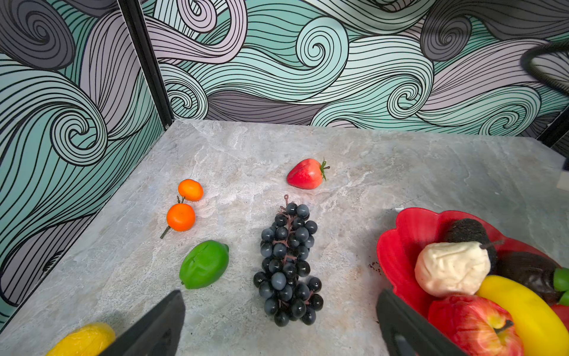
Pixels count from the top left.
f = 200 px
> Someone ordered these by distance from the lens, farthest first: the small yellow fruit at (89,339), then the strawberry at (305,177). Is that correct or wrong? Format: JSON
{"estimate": "wrong"}
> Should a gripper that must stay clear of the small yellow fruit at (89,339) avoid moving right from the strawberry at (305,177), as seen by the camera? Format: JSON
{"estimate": "no"}
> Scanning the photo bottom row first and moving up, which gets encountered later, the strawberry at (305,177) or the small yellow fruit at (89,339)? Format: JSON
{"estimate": "the strawberry"}
